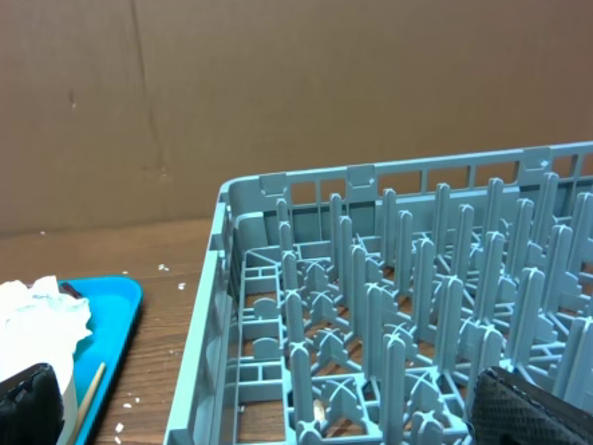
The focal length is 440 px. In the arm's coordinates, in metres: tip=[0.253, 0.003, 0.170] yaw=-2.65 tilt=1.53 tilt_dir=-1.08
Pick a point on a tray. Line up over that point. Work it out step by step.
Tray: pixel (400, 274)
Going straight down, the gripper lands: below the image
Error right in the image ≈ 0.109 m
Error up in the image ≈ 0.276 m
Image right, in the arm's axes = (cos(yaw), sin(yaw)) = (cos(-2.65), sin(-2.65)) = (-0.882, -0.472)
Image up, in the arm's axes = (-sin(yaw), cos(yaw)) = (0.472, -0.882)
Move = error right * image right + error up * image up = 0.109 * (-0.882, -0.472) + 0.276 * (0.472, -0.882) = (0.034, -0.295) m
Target = tip + move = (0.253, 0.003) + (0.034, -0.295) = (0.287, -0.292) m
Length of the move = sqrt(0.034^2 + (-0.295)^2) = 0.297 m
Lined up to begin with (within 0.02 m)? 0.297 >= 0.02, so no
